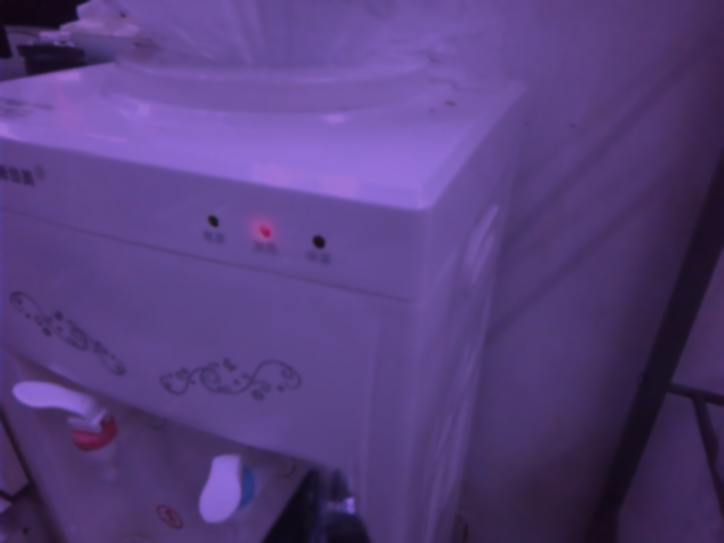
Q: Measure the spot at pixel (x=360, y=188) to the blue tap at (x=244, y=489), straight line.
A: approx. 190 millimetres
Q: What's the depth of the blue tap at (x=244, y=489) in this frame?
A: approx. 285 millimetres
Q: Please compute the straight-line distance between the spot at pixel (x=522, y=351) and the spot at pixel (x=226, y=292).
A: approx. 395 millimetres
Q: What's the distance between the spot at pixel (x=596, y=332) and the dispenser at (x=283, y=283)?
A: approx. 388 millimetres
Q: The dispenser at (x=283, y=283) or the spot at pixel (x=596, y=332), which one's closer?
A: the dispenser at (x=283, y=283)
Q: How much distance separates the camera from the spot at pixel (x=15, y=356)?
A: approx. 328 millimetres
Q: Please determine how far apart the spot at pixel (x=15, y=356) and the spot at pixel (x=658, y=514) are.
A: approx. 565 millimetres
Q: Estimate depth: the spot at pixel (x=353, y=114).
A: approx. 270 millimetres
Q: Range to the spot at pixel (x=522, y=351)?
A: approx. 543 millimetres
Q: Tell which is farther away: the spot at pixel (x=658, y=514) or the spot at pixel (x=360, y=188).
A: the spot at pixel (x=658, y=514)
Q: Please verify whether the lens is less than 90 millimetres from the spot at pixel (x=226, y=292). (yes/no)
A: no
